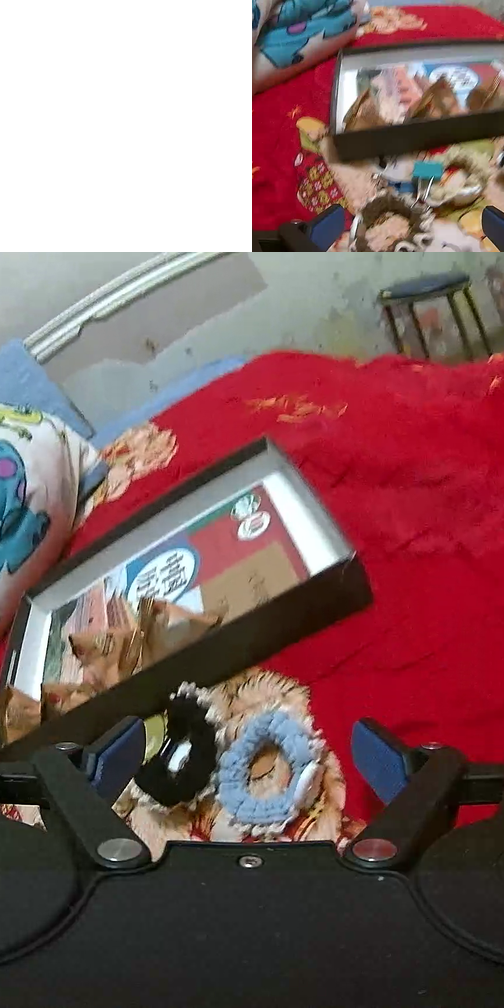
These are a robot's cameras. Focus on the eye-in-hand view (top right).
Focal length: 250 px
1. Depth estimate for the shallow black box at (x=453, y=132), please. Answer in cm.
Around 24.7 centimeters.
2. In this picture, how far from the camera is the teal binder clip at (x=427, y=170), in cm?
Somewhere near 21.2 centimeters.
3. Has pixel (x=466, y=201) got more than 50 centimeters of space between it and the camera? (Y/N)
N
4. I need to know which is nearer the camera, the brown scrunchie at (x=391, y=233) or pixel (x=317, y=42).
The brown scrunchie at (x=391, y=233) sits closer.
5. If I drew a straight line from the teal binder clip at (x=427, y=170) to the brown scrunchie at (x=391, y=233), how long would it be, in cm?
roughly 6.4 centimeters
